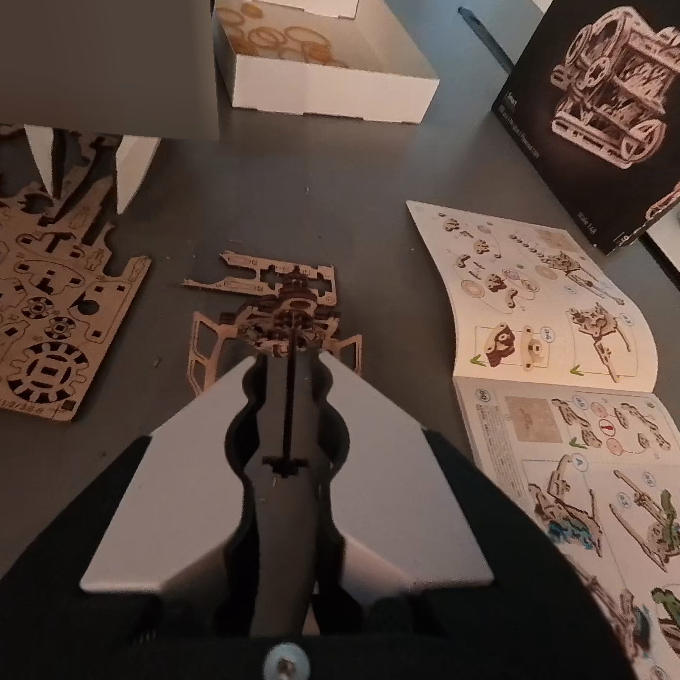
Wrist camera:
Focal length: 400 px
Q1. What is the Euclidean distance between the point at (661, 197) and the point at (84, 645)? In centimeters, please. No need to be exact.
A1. 39 cm

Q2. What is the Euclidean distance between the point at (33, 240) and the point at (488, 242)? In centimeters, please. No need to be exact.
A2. 28 cm

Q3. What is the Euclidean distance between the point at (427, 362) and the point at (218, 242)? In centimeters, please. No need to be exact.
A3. 14 cm

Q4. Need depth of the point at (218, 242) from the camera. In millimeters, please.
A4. 233 mm

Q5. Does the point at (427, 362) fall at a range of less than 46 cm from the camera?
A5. Yes

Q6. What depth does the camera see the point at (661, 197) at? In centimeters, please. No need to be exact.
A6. 32 cm

